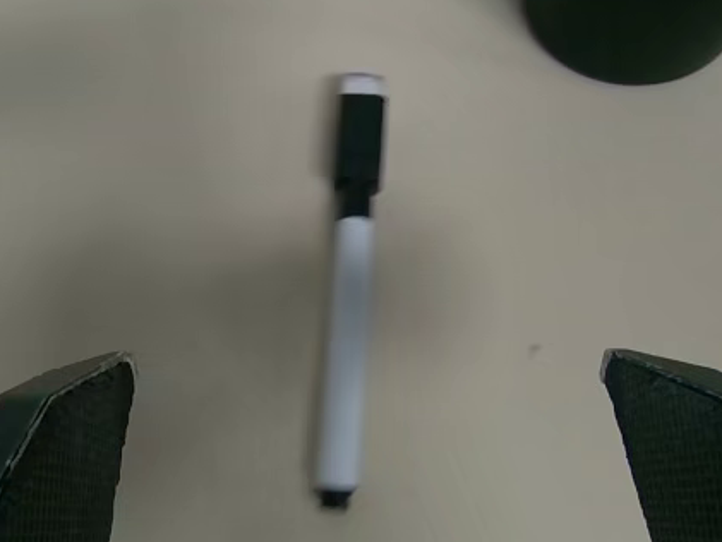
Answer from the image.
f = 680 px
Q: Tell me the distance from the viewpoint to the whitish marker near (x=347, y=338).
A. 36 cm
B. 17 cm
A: B. 17 cm
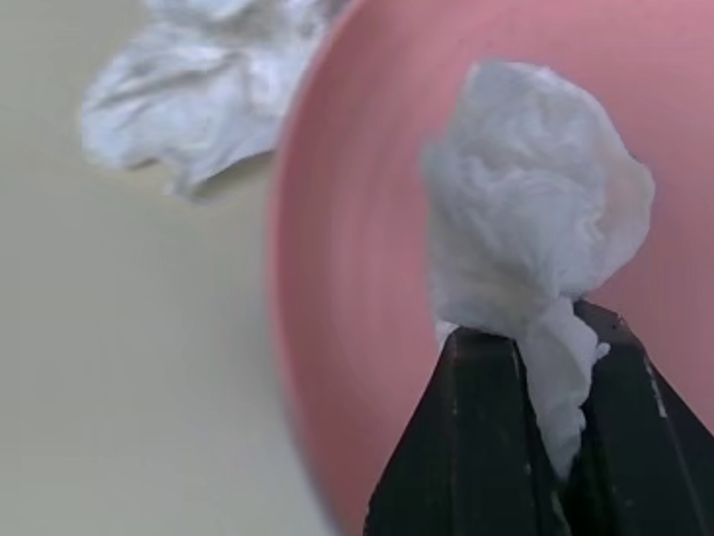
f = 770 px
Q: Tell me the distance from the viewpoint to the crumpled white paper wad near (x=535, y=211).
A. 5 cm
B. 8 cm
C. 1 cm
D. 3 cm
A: B. 8 cm
